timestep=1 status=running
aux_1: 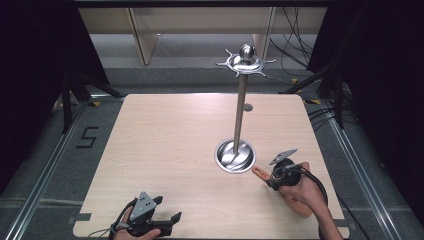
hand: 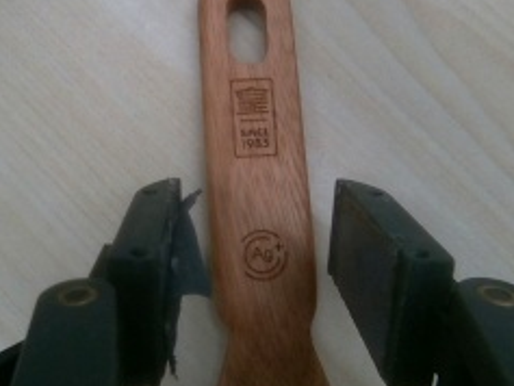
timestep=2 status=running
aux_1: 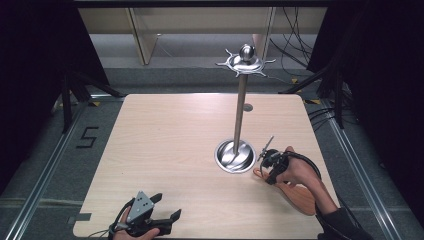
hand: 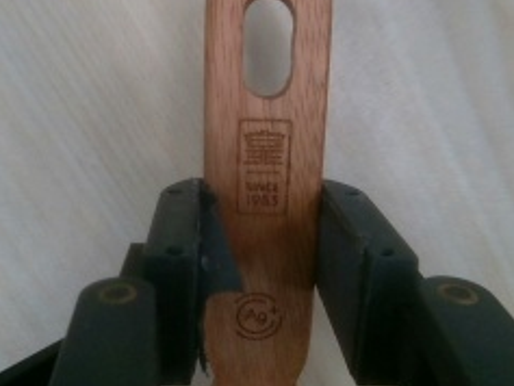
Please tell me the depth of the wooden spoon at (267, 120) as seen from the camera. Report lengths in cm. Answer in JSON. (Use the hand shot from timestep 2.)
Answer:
{"result_cm": 8.6}
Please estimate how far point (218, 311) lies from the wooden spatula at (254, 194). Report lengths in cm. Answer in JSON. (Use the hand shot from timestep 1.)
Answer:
{"result_cm": 3.0}
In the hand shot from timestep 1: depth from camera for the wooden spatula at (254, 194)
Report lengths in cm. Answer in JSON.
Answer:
{"result_cm": 11.8}
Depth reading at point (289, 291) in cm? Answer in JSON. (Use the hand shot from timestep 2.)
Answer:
{"result_cm": 9.2}
